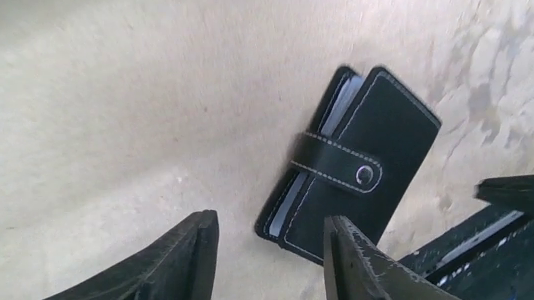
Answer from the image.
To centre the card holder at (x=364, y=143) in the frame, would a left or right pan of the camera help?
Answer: right
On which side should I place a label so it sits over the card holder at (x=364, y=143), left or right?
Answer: right
